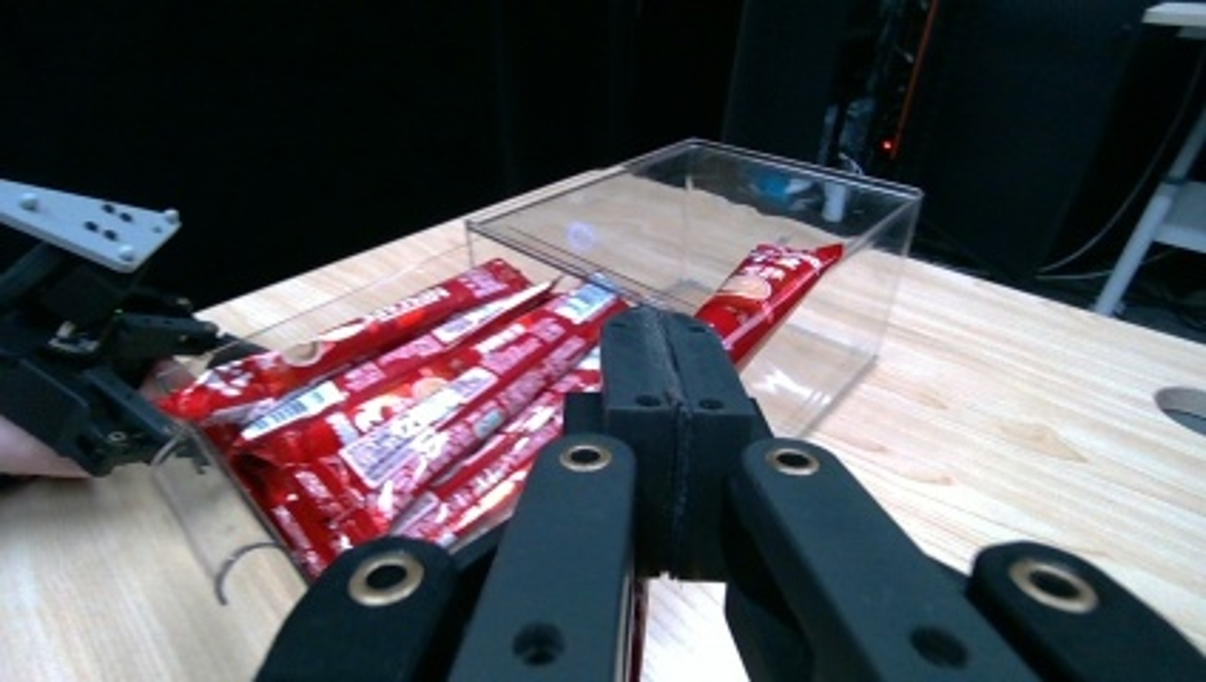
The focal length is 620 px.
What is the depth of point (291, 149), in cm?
106.5
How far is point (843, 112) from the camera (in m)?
1.731
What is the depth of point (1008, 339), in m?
0.411
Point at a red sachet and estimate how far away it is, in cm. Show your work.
Location: (254, 379)
Endpoints: (176, 414), (523, 279)
Span in pixels = sqrt((523 - 176)^2 + (414 - 279)^2) = 372 px
Physical span: about 14.1 cm
Distance from the camera = focal length * physical span / span in pixels = 620 * 14.1 / 372 = 23.5 cm
